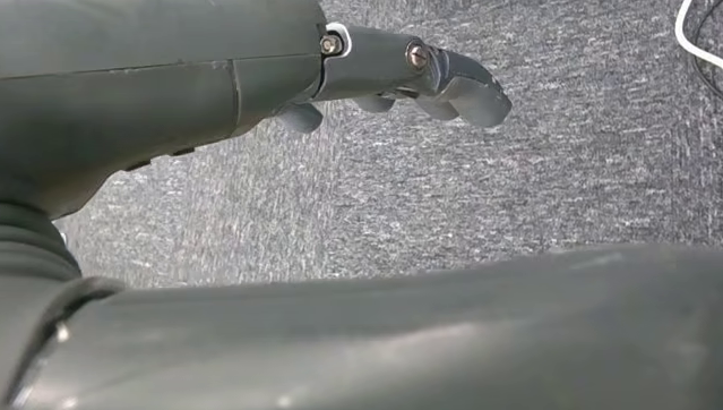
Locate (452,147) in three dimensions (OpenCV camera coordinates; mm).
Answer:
(86, -55, 470)

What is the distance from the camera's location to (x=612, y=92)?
41.2 centimetres

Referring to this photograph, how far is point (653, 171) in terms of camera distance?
39.6cm

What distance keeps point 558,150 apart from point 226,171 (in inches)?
15.48

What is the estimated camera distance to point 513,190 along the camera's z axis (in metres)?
0.445

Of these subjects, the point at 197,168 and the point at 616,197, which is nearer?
the point at 616,197

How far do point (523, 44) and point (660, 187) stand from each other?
17.0 centimetres

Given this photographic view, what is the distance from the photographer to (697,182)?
0.381 metres

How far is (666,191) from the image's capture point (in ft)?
1.281

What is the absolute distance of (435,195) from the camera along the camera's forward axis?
478mm

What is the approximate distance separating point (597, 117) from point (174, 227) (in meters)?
0.526

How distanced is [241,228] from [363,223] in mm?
173

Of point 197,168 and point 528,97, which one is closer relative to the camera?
point 528,97

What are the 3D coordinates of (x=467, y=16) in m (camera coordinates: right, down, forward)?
(0.105, -0.187, 0.477)

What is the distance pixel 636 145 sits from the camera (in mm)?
402

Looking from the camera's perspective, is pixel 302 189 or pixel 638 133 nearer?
pixel 638 133

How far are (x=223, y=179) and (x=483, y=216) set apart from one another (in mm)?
336

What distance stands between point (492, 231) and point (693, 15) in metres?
0.236

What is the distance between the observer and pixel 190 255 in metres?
0.643

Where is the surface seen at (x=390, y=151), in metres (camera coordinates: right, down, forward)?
(0.030, -0.055, 0.501)

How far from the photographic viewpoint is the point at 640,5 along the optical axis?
0.406 metres
